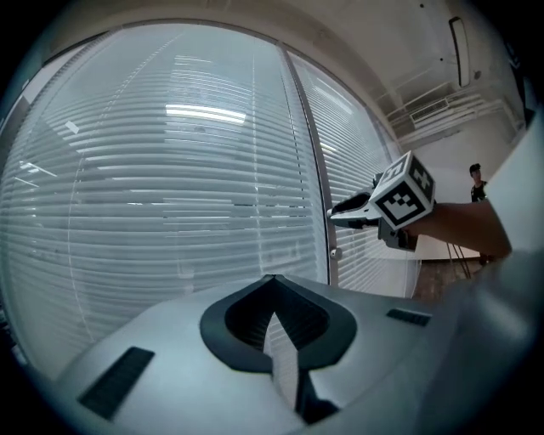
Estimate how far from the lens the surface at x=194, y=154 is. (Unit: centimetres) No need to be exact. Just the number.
19

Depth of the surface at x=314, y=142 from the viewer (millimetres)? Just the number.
334

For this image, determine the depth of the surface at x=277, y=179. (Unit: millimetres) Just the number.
263

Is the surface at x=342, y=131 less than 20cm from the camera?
No

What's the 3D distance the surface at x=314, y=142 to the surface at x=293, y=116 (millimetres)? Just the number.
102

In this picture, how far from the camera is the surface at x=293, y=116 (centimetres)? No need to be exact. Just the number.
32

